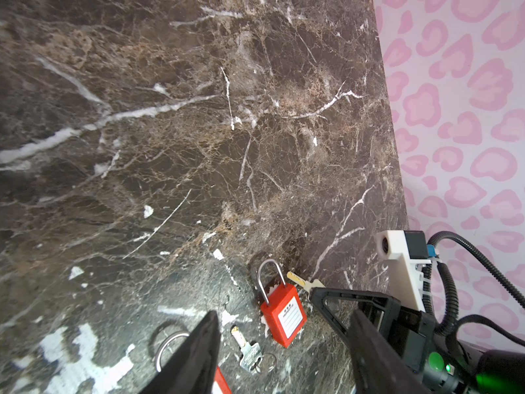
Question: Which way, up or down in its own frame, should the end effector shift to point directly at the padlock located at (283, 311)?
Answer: down

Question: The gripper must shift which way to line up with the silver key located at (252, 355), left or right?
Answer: left

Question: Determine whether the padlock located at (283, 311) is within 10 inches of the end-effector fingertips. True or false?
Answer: true

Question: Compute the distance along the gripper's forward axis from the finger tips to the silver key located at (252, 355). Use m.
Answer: 0.072 metres

